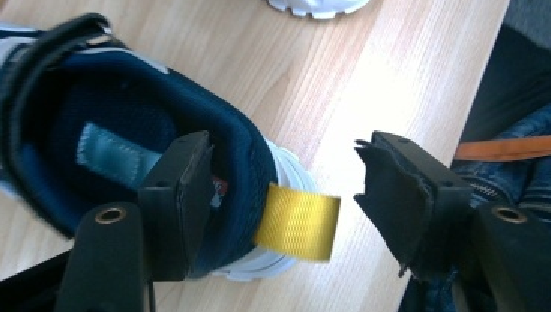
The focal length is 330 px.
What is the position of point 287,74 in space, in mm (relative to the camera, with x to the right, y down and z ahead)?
(8, -53, 214)

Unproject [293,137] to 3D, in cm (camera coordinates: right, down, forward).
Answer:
(1.1, -1.2, 20.7)

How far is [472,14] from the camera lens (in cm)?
23.3

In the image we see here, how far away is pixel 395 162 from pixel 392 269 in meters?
0.13

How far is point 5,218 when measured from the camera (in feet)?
0.60

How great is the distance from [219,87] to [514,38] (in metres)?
0.31

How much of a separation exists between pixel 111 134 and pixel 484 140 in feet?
0.93

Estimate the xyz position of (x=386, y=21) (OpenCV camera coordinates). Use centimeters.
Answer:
(7.6, -9.2, 22.6)

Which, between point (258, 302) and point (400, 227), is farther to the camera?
point (258, 302)

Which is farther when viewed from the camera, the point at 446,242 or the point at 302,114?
the point at 302,114

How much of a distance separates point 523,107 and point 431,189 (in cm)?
27.1

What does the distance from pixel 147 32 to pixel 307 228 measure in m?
0.18

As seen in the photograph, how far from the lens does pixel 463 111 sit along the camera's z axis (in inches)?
8.68

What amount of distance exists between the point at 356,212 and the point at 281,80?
0.317 feet

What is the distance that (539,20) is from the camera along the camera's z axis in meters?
1.05

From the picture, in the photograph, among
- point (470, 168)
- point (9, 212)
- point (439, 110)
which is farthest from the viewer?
point (470, 168)

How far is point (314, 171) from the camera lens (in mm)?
205

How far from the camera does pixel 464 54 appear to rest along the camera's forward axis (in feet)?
0.74

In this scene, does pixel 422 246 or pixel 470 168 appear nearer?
pixel 422 246

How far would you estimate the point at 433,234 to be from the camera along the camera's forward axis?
80 millimetres

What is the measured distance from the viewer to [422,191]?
0.08m

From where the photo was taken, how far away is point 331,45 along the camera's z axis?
219mm

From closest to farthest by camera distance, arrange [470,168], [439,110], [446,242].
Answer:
[446,242] → [439,110] → [470,168]
